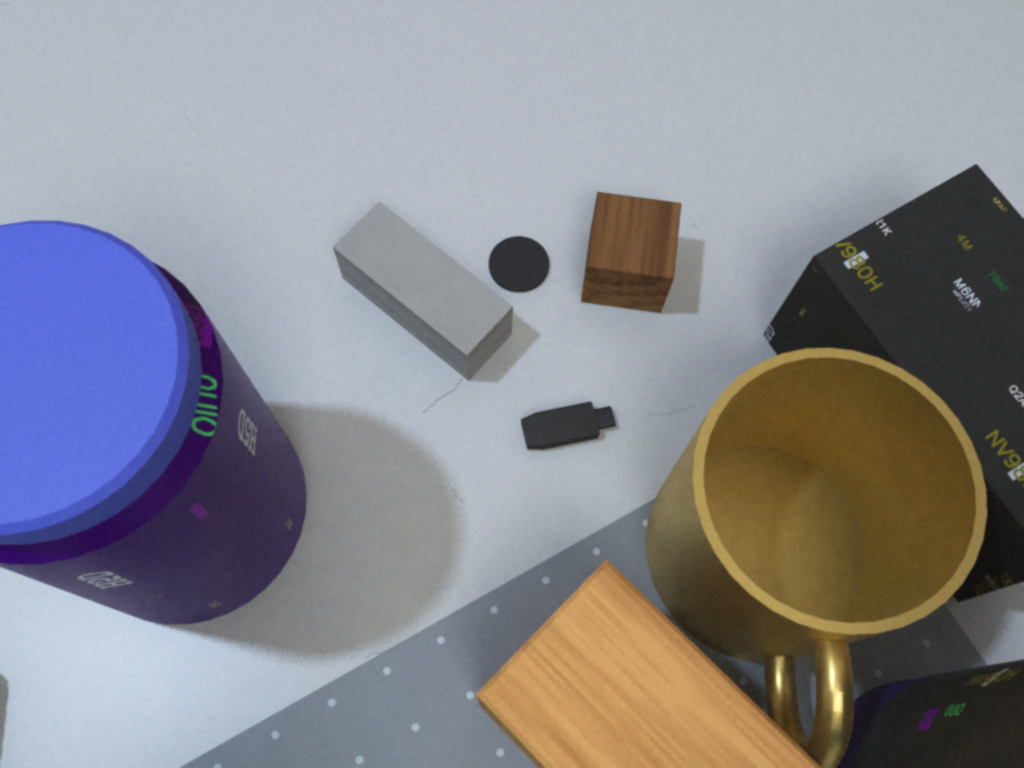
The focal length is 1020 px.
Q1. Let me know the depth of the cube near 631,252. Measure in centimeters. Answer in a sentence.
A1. It's roughly 37.7 cm from the lens.

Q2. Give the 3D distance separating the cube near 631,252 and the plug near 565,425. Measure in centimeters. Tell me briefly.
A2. Just about 6.9 cm.

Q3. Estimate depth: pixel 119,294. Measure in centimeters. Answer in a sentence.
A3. It's roughly 24.2 cm from the lens.

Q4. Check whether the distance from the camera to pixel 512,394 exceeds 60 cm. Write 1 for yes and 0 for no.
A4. 0

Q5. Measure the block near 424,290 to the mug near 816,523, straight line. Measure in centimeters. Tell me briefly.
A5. ~16.7 cm

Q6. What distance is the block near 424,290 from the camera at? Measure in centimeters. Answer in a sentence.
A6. The block near 424,290 sits about 37.6 cm away.

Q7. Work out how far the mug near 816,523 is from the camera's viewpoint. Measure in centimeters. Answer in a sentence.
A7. Its depth is about 37.2 cm.

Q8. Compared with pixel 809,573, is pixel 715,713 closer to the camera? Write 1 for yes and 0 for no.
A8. 1

